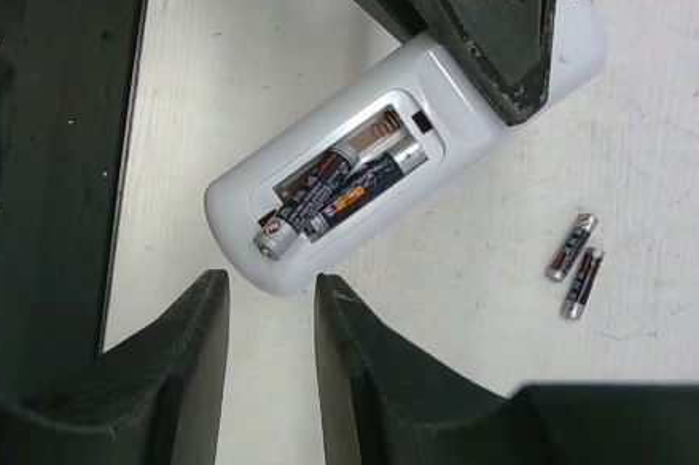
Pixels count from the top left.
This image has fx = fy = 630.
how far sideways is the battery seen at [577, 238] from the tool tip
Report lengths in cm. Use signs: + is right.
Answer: +17.1
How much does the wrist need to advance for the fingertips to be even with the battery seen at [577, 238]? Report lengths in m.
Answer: 0.136
